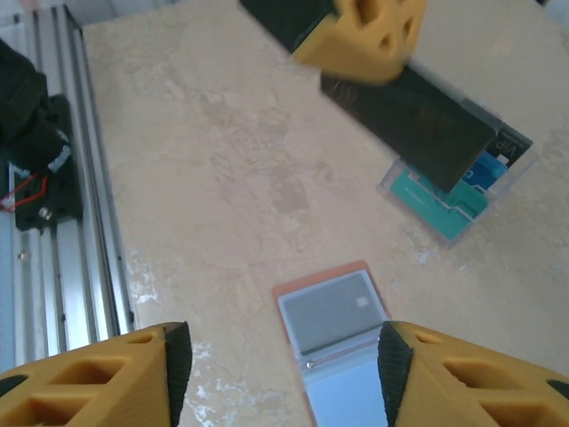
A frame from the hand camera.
The distance from the camera to the single card at (x=407, y=114) is 14.6 cm.
Seen from the camera, point (x=128, y=149) lies at a depth of 45.0 cm.
From where the picture was taken, point (x=322, y=366) is about 32.6 cm away.
